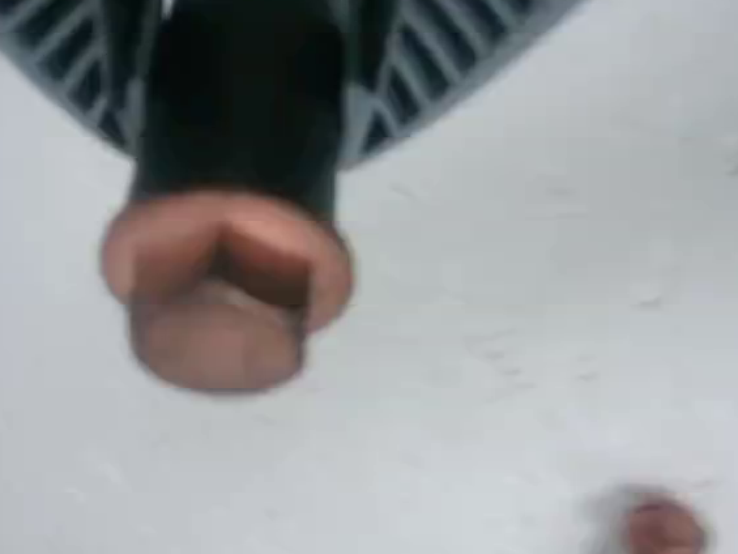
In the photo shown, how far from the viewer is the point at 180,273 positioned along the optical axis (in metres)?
0.092

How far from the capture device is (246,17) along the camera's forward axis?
0.103 metres

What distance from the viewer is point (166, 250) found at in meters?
0.091

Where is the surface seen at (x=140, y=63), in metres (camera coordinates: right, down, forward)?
(-0.040, -0.038, 0.104)

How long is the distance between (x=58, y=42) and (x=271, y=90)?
1.35 inches

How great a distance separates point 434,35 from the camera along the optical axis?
91 mm

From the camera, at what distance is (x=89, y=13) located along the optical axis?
0.092m

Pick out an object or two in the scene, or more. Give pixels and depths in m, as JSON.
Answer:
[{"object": "black sleeve", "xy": [243, 67], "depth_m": 0.098}]

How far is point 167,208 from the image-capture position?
0.089 metres

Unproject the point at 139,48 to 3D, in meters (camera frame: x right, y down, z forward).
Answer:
(-0.040, -0.040, 0.103)

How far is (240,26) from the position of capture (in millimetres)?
102

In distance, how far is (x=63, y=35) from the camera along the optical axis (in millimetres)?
94
